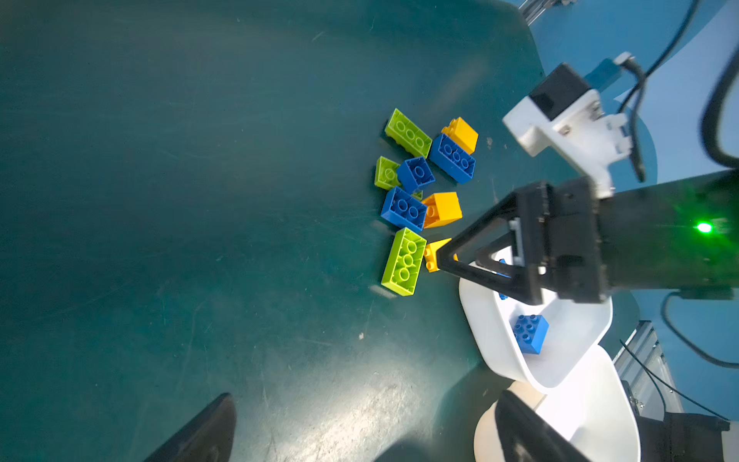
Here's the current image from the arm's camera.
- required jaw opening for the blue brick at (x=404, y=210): 4 centimetres
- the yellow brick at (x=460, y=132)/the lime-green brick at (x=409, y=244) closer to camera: the lime-green brick
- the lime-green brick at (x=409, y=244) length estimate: 7 centimetres
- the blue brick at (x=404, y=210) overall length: 5 centimetres
